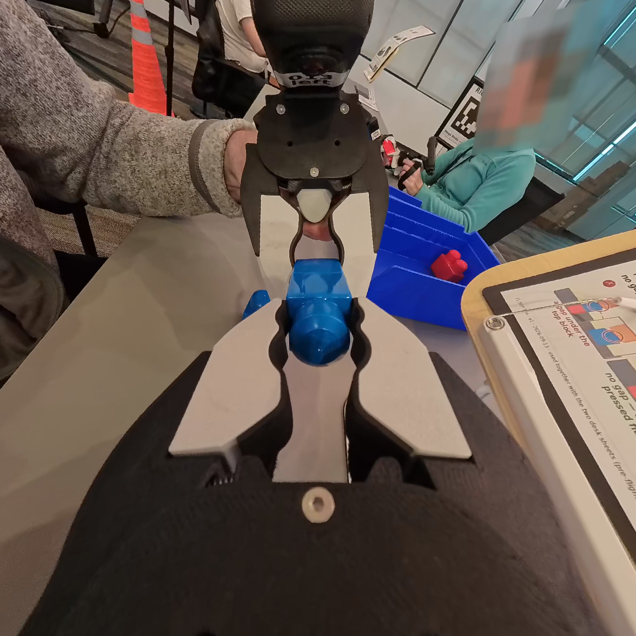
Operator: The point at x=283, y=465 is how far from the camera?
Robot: 0.248 metres
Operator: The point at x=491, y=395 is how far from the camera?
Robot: 0.420 metres
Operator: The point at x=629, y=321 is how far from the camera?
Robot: 0.177 metres
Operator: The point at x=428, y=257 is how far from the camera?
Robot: 0.601 metres
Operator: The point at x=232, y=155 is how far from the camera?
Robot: 0.242 metres
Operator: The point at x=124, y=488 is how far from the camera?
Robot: 0.056 metres
